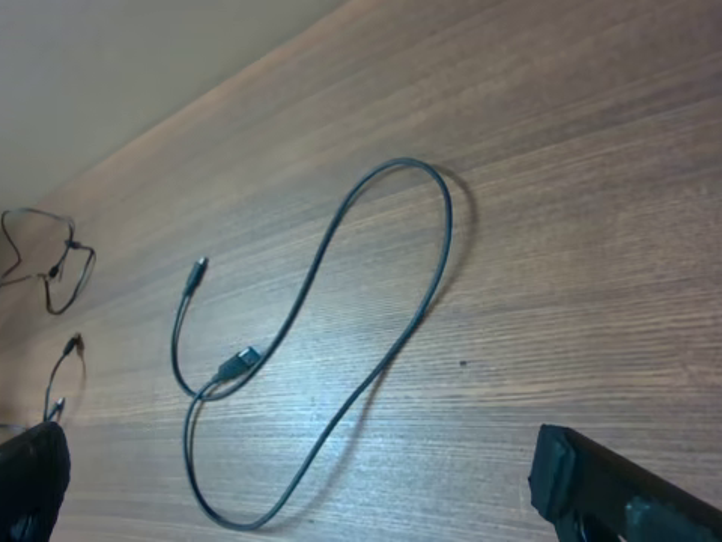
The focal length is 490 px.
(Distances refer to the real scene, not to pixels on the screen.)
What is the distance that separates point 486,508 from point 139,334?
37.5 centimetres

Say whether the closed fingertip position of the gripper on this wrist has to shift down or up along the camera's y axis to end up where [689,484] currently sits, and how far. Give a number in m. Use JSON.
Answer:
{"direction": "down", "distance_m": 0.055}

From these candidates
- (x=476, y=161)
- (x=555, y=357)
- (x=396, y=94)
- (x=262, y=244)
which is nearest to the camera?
(x=555, y=357)

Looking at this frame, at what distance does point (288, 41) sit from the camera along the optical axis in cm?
50.8

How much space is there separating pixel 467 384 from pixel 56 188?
0.755 meters

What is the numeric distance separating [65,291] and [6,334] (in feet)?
0.554

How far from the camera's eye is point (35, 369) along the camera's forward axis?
1.939ft

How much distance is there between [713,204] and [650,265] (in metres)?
0.039

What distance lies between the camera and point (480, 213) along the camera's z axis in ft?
1.040

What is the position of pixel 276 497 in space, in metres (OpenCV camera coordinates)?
(-0.059, 0.155, 0.330)

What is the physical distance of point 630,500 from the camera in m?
0.074

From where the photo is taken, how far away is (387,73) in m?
0.407

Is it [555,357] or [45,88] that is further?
[45,88]

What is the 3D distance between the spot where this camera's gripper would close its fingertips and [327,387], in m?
0.246

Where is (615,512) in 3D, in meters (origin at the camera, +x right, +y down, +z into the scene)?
(0.038, 0.036, 0.077)

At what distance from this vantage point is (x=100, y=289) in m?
0.563

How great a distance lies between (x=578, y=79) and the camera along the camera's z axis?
0.311m

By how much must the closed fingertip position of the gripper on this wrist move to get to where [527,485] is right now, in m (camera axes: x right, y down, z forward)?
(0.092, 0.072, 0.158)

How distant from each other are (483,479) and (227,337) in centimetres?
23.5

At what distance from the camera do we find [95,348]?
1.717 feet

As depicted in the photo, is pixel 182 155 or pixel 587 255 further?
pixel 182 155

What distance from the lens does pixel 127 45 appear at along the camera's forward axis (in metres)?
0.513

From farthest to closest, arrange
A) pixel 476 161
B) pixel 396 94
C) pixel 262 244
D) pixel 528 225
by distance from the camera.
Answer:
pixel 262 244 > pixel 396 94 > pixel 476 161 > pixel 528 225

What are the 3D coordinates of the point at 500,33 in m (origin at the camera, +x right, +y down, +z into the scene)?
(0.097, -0.168, 0.355)

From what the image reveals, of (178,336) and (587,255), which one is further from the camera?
(178,336)

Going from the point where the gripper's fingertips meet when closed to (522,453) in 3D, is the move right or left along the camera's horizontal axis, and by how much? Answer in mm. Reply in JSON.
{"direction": "right", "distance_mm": 92}

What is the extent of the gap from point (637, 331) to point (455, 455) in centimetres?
11.2
